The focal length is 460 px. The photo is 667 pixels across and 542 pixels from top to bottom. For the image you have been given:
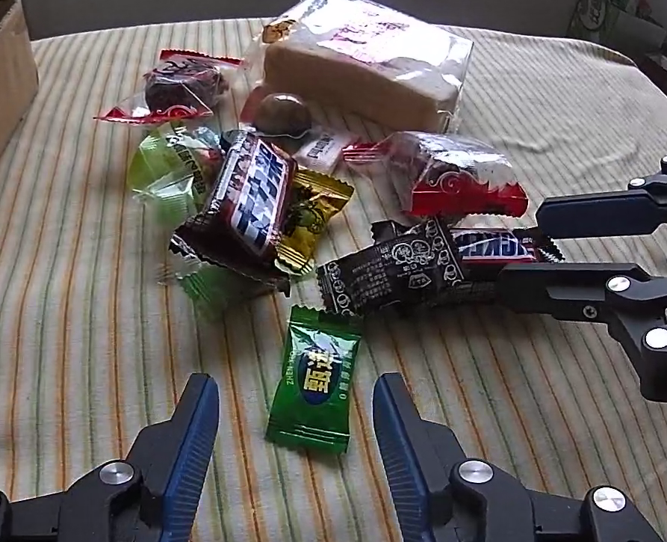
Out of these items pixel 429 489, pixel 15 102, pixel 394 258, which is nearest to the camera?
pixel 429 489

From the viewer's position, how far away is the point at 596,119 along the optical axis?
0.30m

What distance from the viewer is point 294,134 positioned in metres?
0.21

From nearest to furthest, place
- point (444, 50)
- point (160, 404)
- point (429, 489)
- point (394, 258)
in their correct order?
point (429, 489), point (160, 404), point (394, 258), point (444, 50)

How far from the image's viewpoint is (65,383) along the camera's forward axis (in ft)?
0.42

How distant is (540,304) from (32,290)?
0.605 feet

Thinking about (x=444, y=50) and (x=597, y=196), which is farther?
(x=444, y=50)

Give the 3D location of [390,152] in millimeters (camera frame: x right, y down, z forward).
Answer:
(25, -52, 196)

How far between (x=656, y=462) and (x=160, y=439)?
0.599 ft

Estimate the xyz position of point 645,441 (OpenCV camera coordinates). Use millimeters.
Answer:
(129, 69, 146)

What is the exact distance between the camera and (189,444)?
0.287ft

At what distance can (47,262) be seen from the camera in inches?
6.16

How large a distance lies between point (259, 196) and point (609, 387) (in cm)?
15.9

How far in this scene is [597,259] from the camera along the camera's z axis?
20.2cm

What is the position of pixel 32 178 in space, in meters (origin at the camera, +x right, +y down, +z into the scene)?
(-0.143, -0.045, 0.183)

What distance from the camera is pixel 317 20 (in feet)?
0.76

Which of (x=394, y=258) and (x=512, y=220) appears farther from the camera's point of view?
(x=512, y=220)

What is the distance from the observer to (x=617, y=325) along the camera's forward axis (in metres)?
0.11

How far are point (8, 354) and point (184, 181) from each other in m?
0.09

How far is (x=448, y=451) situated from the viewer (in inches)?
3.33

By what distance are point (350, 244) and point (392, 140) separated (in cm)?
5.3

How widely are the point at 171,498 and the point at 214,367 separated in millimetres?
74

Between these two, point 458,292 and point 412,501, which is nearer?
point 412,501
